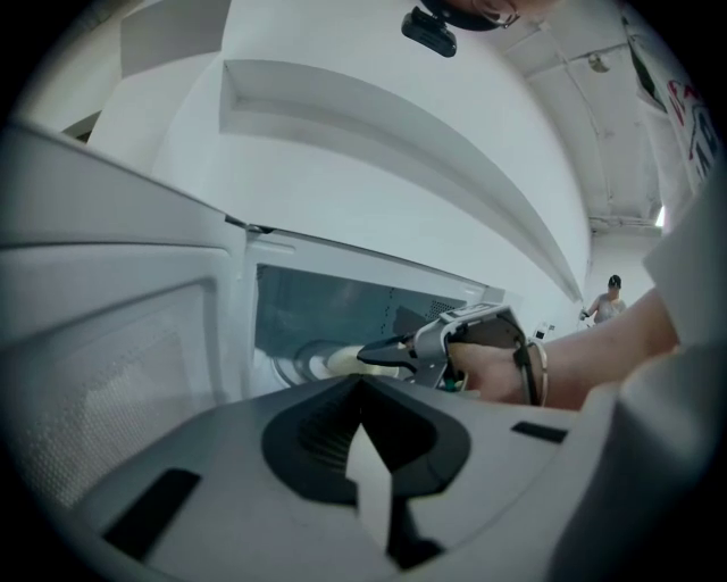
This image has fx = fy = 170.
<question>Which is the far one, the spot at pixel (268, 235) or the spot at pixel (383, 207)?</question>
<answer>the spot at pixel (383, 207)</answer>
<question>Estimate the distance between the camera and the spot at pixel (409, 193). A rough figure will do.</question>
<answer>~532 millimetres</answer>
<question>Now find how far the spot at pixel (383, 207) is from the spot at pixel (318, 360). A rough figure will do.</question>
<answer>~474 millimetres</answer>
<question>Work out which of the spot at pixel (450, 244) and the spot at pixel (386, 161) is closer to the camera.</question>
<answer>the spot at pixel (386, 161)</answer>
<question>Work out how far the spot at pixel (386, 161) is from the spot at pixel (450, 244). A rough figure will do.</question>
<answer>~390 millimetres</answer>
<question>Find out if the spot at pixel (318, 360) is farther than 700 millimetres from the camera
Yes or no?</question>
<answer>no</answer>
